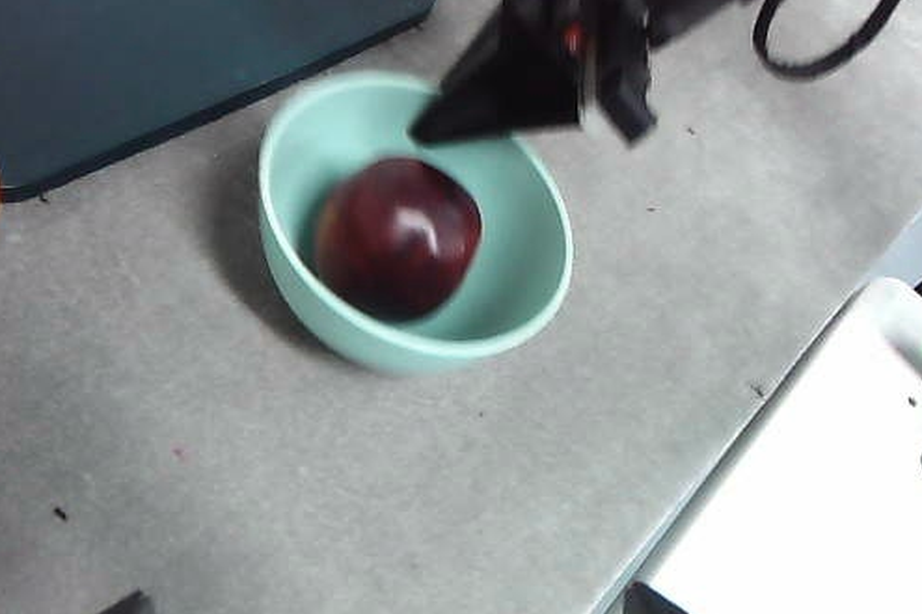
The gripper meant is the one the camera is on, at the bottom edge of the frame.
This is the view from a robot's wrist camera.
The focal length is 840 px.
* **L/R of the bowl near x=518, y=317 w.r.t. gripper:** Right
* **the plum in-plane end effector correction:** Right by 0.1 in, up by 0.8 in
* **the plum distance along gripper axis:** 8.2 in
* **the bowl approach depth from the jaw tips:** 8.2 in
